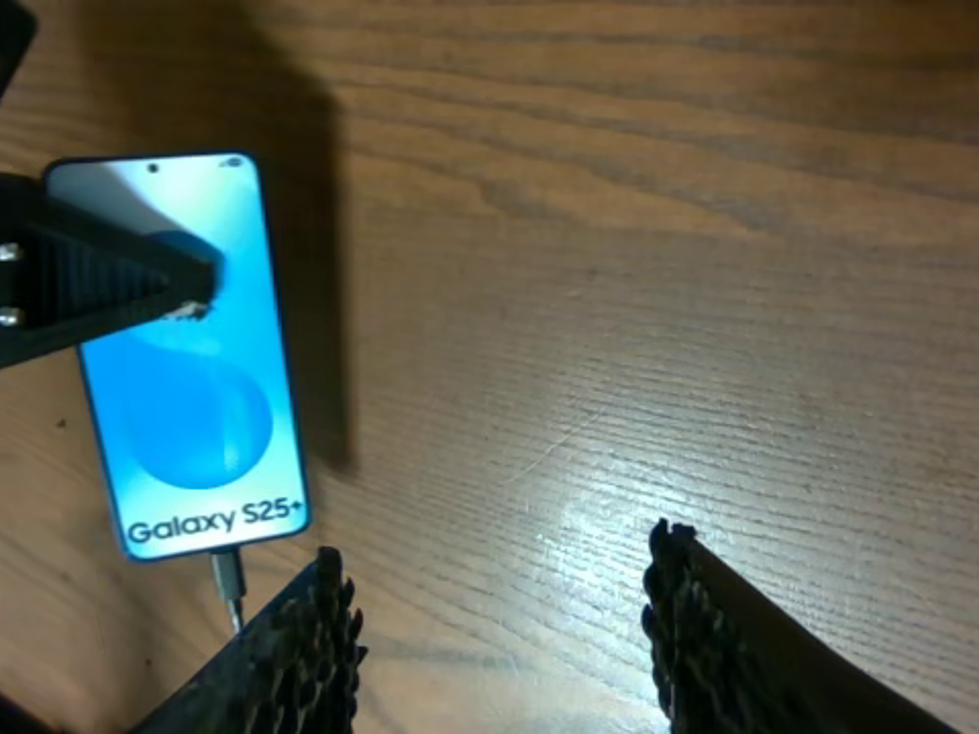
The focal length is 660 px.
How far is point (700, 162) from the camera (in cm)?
21.3
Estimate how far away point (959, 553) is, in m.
0.194
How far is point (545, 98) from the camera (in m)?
0.233
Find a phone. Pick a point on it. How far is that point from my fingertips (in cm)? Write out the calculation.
Where the fingertips would meet: pixel (477, 607), depth: about 9.5 cm
Phone: pixel (188, 376), depth: about 25.3 cm
Ahead = object depth - fingertip depth = 25.3 - 9.5 = 15.8 cm
Right of the fingertips: about -11.1 cm
Down from the fingertips: about -3.0 cm
Total distance = sqrt(ahead^2 + right^2 + down^2) = sqrt(15.8^2 + (-11.1)^2 + (-3.0)^2) = 19.5 cm
